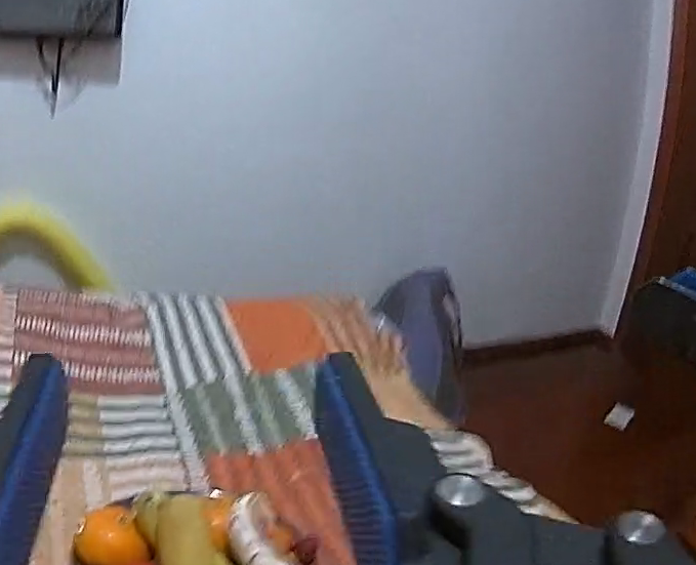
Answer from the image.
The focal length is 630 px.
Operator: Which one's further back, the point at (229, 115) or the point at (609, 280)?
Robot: The point at (609, 280).
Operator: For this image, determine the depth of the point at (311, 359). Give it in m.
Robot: 0.78 m.
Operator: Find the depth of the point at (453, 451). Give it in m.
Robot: 0.71 m.
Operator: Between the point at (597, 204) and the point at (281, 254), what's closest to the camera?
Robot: The point at (281, 254).
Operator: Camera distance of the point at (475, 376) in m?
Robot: 2.11 m.
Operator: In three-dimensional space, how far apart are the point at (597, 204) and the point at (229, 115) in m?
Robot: 1.42 m.
